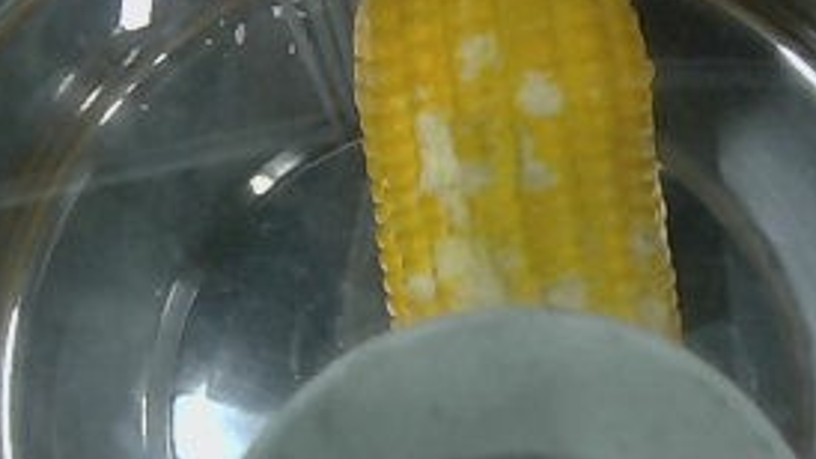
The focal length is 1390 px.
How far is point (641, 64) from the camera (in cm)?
23.4
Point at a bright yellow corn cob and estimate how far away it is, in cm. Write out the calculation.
Location: (504, 73)
Edge pixels: (368, 155), (650, 123)
Size in pixels = sqrt((650 - 368)^2 + (155 - 123)^2) = 284 px
Real size ≈ 4.8 cm
Distance from the camera = focal length * real size / size in pixels = 1390 * 4.8 / 284 = 23.5 cm
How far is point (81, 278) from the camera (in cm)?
25.4
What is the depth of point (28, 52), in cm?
21.0
